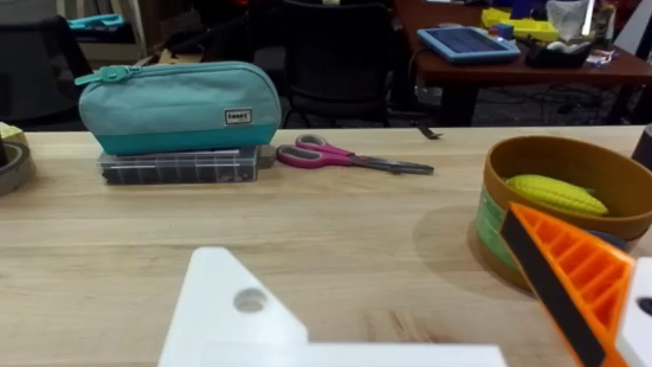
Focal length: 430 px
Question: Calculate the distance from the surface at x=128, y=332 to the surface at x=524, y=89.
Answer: 3.596 metres.

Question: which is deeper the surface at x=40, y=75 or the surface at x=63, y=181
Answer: The surface at x=40, y=75.

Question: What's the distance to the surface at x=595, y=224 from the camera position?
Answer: 0.332 metres.

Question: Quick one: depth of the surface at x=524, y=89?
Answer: 3.406 metres.

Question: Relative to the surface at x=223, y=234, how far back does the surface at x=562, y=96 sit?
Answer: 2.821 metres.

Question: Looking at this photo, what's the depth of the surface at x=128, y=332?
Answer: 0.342 metres.

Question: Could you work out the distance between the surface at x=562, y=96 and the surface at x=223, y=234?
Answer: 3.441 metres.

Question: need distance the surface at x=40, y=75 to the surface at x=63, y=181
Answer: 0.734 metres.

